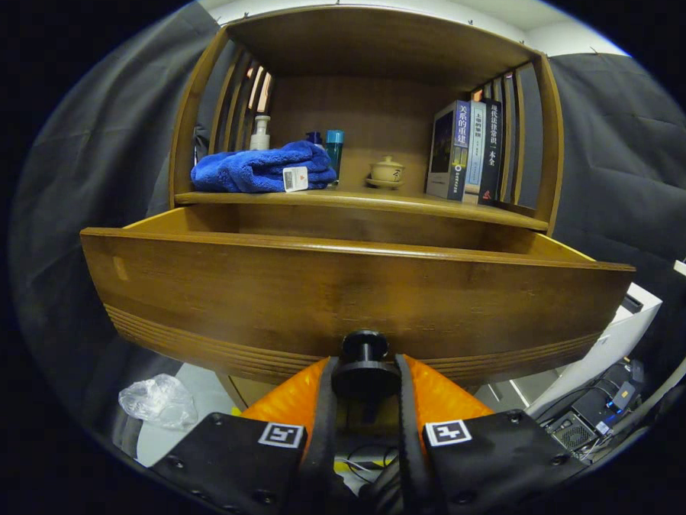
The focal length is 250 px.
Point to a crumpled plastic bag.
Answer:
(159, 400)

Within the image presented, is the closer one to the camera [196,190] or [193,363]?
[193,363]

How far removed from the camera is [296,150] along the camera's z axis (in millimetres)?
325

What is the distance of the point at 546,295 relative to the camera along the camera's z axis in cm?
13.5

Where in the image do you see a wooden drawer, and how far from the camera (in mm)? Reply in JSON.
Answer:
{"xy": [301, 289], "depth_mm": 145}

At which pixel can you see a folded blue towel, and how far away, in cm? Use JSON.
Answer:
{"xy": [259, 167], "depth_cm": 26.9}

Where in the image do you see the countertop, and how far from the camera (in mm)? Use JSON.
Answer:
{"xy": [407, 203], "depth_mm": 292}

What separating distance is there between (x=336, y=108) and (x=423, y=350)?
2.234 feet

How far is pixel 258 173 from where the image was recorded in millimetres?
275

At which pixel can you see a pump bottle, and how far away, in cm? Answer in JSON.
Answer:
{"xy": [261, 133], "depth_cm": 49.2}

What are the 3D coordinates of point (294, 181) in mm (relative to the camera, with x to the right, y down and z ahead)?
(-68, -117, 321)

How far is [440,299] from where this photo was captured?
14.1cm

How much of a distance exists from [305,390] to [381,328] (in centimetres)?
6.7

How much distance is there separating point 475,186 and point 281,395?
0.51 m

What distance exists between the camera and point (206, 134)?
961mm

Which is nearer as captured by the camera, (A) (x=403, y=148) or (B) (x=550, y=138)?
(B) (x=550, y=138)

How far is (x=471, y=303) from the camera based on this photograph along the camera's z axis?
0.460 ft

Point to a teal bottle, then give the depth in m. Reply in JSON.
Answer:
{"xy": [334, 146], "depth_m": 0.507}

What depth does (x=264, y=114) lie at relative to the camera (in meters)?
0.54

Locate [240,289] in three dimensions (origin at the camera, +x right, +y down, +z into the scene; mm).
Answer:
(-65, 23, 148)

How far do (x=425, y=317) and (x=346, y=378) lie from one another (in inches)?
2.62

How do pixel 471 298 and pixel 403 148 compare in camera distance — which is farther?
pixel 403 148

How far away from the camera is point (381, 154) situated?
60.9 centimetres
